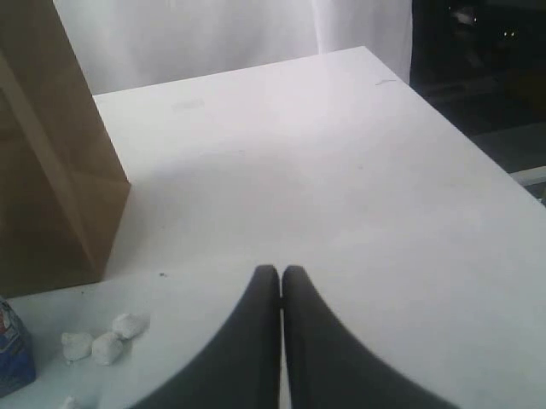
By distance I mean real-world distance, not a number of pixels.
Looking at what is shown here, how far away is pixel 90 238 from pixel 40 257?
39 millimetres

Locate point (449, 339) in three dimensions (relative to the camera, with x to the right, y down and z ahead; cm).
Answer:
(11.6, 9.9, 27.6)

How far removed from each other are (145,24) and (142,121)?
222 mm

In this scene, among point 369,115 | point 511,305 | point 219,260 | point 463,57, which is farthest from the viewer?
point 463,57

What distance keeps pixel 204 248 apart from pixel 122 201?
119 mm

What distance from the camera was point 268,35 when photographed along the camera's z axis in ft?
2.461

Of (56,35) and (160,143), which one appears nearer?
(56,35)

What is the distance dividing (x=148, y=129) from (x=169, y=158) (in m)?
0.090

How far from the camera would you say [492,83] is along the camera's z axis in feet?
6.142

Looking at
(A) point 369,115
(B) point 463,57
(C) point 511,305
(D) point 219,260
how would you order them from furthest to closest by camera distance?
(B) point 463,57 → (A) point 369,115 → (D) point 219,260 → (C) point 511,305

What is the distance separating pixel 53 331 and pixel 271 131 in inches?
12.41

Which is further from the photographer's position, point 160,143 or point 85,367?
point 160,143

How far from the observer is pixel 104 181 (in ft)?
1.313

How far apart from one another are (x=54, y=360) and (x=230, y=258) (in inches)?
5.81

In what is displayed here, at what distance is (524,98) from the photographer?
1.771 metres

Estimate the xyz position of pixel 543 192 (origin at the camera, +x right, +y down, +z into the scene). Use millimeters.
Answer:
(842, 19, 1318)

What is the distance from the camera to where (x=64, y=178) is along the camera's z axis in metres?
0.325

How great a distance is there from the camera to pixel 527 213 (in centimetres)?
35.7

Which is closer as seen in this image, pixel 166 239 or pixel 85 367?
pixel 85 367

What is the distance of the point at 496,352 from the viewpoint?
26.6cm

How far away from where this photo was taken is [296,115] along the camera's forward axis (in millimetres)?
548

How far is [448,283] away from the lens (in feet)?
1.022

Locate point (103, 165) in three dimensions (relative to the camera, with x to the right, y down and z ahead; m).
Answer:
(-0.160, -0.020, 0.402)
